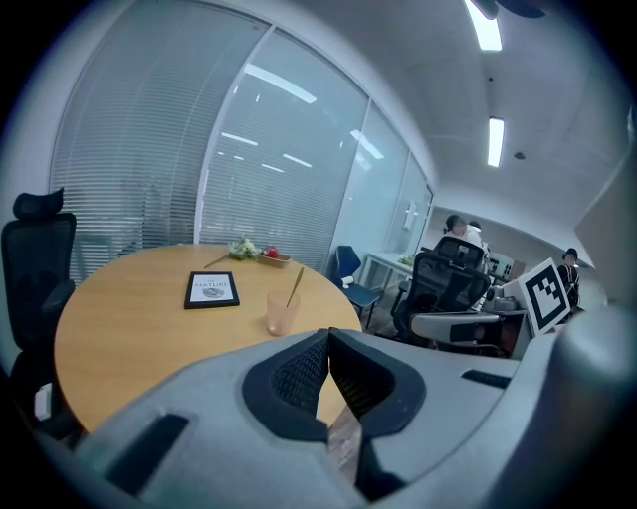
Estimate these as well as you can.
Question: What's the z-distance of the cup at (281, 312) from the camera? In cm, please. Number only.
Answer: 31.9

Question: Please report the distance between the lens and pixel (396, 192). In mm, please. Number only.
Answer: 1873

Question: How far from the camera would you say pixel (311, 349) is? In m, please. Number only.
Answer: 0.079

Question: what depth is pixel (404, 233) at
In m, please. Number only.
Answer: 2.496

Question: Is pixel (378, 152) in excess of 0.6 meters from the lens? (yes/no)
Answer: yes

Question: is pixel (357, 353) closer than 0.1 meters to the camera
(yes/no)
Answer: yes

